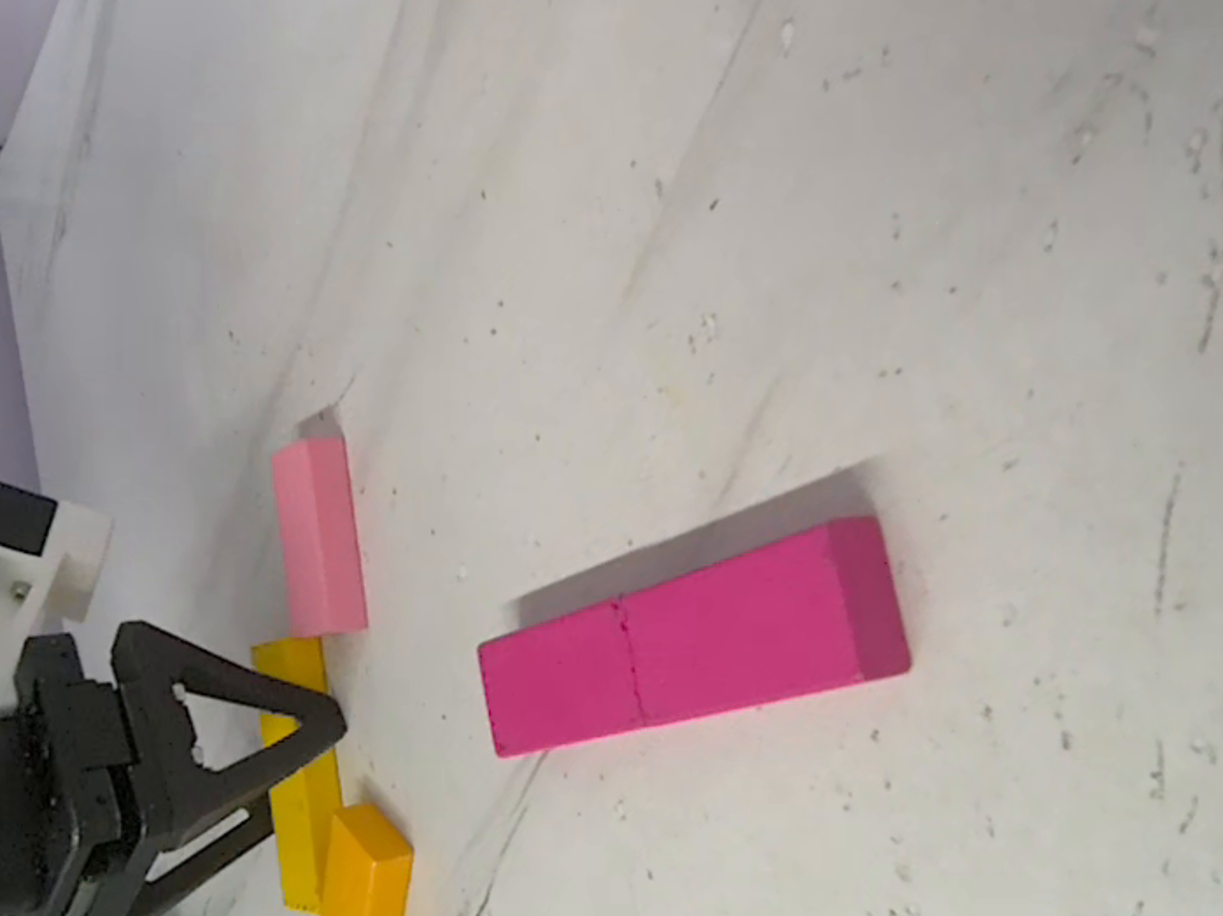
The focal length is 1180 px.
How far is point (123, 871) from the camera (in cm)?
36.3
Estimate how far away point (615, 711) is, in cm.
27.1
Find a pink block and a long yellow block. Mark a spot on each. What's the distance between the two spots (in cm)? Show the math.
Pink block: at (311, 473), depth: about 38.7 cm
Long yellow block: at (300, 662), depth: about 42.3 cm
Gap across the image: about 6.0 cm
Depth gap = 42.3 - 38.7 = 3.6 cm
Straight-line distance = sqrt(gap across the image^2 + depth gap^2) = sqrt(6.0^2 + 3.6^2) = 7.0 cm
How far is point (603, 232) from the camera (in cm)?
28.1
